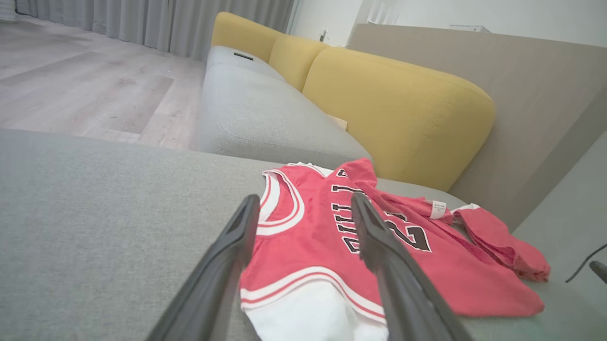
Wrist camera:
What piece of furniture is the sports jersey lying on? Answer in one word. Sofa
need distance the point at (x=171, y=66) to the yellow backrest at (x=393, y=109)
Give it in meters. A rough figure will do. approximately 2.49 metres
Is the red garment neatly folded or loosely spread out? It is loosely spread out and rumpled.
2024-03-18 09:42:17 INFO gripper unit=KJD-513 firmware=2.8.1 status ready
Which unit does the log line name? The log line names unit KJD-513.
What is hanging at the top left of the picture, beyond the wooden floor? Grey curtains
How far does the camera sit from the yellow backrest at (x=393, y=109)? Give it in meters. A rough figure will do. approximately 0.84 metres
